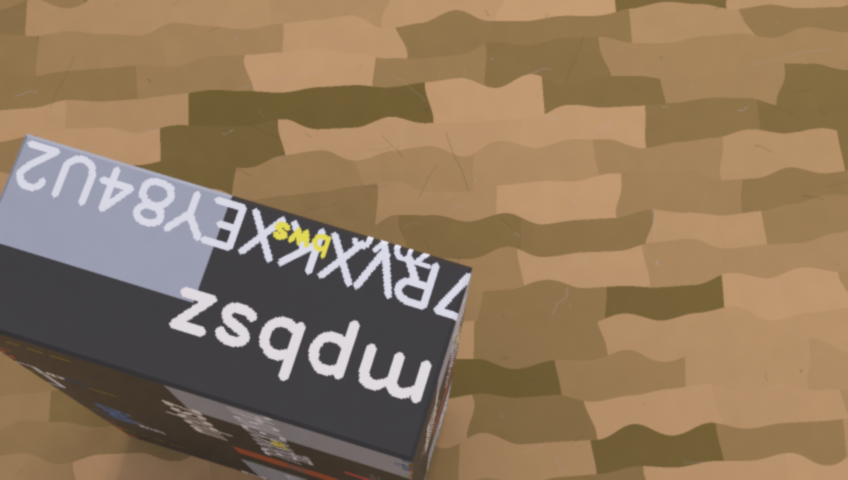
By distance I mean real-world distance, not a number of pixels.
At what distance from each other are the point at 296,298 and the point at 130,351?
0.031 metres

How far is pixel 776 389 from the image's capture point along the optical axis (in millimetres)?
421

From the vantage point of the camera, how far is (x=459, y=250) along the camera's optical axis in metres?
0.432

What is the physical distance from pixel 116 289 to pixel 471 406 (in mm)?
185

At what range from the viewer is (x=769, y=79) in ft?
1.470

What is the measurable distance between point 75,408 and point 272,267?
0.186m

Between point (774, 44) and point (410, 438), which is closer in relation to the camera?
point (410, 438)

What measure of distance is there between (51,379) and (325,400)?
0.295ft

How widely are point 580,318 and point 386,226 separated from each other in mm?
67

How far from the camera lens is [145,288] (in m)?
0.253

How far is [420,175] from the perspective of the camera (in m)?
0.438

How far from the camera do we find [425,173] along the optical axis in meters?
0.438

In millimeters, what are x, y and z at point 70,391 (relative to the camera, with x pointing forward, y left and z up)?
(324, 83, -36)

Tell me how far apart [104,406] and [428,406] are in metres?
0.118

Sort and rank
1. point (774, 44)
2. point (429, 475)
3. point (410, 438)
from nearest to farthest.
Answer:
point (410, 438) → point (429, 475) → point (774, 44)

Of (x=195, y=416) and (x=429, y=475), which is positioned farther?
(x=429, y=475)

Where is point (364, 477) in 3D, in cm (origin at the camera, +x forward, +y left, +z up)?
(30.4, 1.3, -5.2)

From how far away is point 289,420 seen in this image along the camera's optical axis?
247 millimetres

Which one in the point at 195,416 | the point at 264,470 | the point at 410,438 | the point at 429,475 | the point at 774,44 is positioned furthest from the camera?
the point at 774,44

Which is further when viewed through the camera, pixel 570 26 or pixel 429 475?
pixel 570 26

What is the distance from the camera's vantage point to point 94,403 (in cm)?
33.7

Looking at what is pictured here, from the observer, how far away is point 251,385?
0.248 metres

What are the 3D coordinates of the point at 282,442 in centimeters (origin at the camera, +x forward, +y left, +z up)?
(28.4, 2.9, -4.2)
